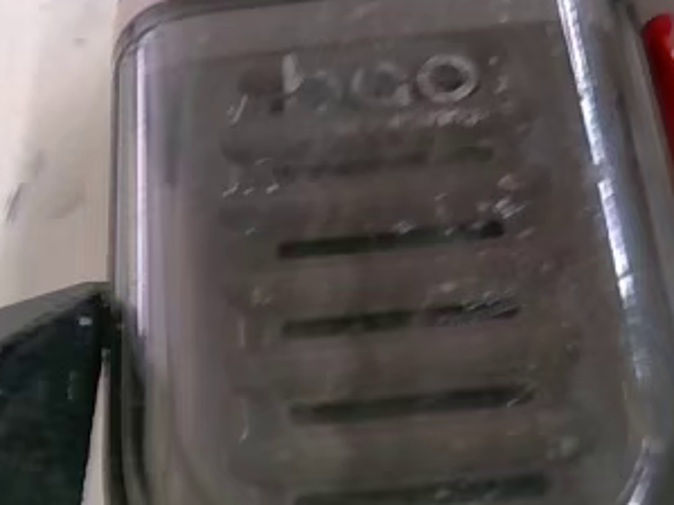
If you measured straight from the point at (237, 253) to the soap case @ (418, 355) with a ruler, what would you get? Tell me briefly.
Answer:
Roughly 2 centimetres.
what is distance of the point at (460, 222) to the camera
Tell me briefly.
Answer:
Maybe 9 centimetres.
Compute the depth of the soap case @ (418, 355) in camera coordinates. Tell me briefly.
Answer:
Close to 9 centimetres.
